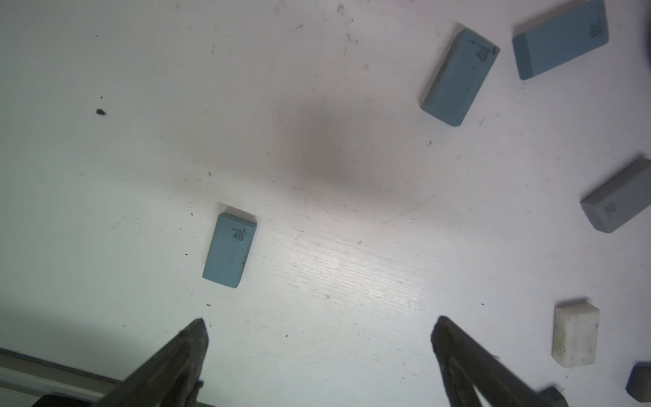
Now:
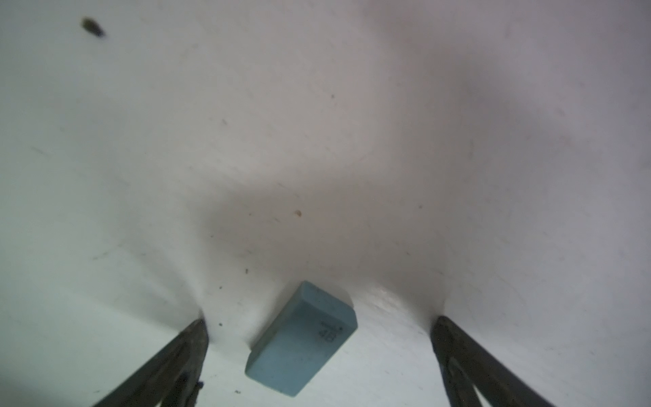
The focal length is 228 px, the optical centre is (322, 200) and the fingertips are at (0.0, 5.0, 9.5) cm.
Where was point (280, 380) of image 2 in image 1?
[223, 275]
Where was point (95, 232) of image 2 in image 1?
[111, 211]
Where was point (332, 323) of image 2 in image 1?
[238, 227]
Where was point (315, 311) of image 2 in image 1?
[228, 222]
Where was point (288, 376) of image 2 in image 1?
[227, 271]
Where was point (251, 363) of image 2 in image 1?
[204, 269]
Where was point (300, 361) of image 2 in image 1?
[229, 258]
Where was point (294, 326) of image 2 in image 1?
[219, 235]
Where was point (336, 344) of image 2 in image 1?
[245, 241]
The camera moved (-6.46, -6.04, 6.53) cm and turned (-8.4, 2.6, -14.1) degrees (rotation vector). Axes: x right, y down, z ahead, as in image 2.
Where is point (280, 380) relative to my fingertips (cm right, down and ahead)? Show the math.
In image 1: (223, 275)
Lens distortion: small
With the camera's turn undone = (223, 275) rotated by (8.4, -2.6, 14.1) degrees = (202, 214)
Parallax in y = 214 - 380 = -166 px
Pixels from centre = 214 - 200 = 14 px
Depth = (focal length × move down - pixels from centre × move ahead) / parallax = (228 × (-6.04) - 14 × 6.53) / (-166) = (-1377.12 - 91.42) / (-166) = -1468.54 / (-166) = 8.8 cm
Right of the camera ≈ -1.6 cm
Down from the camera ≈ 6.5 cm
Offset = (right, down, depth) - fingertips = (-1.6, 6.5, 8.8) - (0.0, 5.0, 9.5) = (-1.6, 1.5, -0.7) cm
Between the fingers? maybe
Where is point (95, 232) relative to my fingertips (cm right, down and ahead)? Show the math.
In image 1: (111, 211)
Lens distortion: small
With the camera's turn undone = (111, 211) rotated by (8.4, -2.6, 14.1) degrees = (94, 121)
Parallax in y = 121 - 232 = -111 px
Pixels from centre = 121 - 200 = -79 px
Depth = (focal length × move down - pixels from centre × move ahead) / parallax = (228 × (-6.04) - (-79) × 6.53) / (-111) = (-1377.12 - (-515.87)) / (-111) = -861.25 / (-111) = 7.8 cm
Right of the camera = (x - centre x) × depth / focal length = (95 - 322) × 7.8 / 228 = -7.8 cm
Down from the camera = (y - centre y) × depth / focal length = (232 - 200) × 7.8 / 228 = 1.1 cm
Offset = (right, down, depth) - fingertips = (-7.8, 1.1, 7.8) - (0.0, 5.0, 9.5) = (-7.8, -3.9, -1.7) cm
Between the fingers? no
